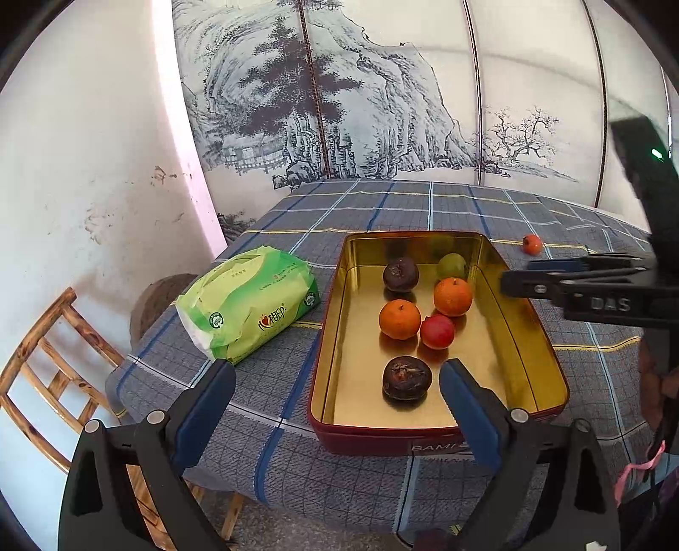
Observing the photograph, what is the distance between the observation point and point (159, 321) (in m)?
0.299

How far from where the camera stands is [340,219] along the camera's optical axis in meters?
0.479

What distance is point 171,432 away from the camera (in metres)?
0.058

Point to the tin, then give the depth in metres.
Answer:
[526, 322], 0.184 metres

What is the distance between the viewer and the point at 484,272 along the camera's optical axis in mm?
281

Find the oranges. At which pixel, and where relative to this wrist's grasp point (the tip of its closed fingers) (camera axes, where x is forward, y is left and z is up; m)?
(399,319), offset (0.091, -0.054, 0.008)

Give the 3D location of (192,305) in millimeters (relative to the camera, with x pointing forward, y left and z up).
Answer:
(228, 143, -17)

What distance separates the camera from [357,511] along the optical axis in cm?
12.3

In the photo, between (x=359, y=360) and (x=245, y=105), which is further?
(x=245, y=105)

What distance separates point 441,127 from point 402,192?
0.983 feet

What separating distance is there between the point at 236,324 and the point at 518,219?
1.712ft

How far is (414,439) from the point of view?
0.410ft

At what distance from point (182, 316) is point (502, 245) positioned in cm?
44.4

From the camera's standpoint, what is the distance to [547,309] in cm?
23.1

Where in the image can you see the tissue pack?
(250, 301)

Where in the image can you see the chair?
(55, 360)

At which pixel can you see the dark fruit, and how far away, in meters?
(407, 377), 0.178 meters

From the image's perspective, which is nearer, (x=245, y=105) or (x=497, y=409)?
(x=497, y=409)

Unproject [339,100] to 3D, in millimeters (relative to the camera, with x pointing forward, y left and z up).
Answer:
(630, -6, 559)

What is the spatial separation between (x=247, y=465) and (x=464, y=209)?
54.2 cm

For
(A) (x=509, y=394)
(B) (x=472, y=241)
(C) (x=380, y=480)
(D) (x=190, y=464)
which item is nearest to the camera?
(D) (x=190, y=464)

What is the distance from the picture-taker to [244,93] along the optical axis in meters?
0.636
